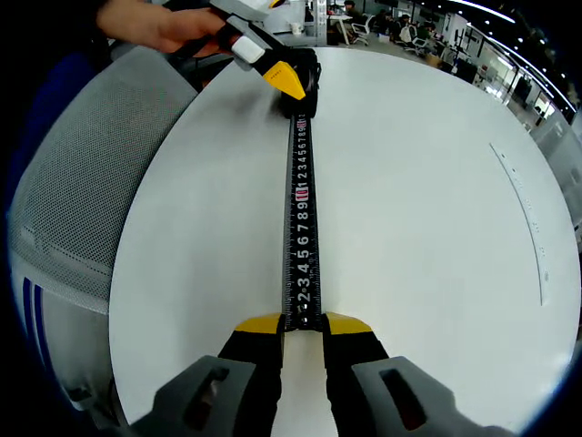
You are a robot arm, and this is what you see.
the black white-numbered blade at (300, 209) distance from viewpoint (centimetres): 14.6
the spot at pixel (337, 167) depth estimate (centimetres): 18.1
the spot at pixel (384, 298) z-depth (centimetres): 12.9
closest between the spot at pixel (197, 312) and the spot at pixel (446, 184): spot at pixel (197, 312)
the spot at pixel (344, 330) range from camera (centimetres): 8.2
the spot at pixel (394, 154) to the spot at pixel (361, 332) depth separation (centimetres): 10.7
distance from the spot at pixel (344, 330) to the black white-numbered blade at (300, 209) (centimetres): 9.2
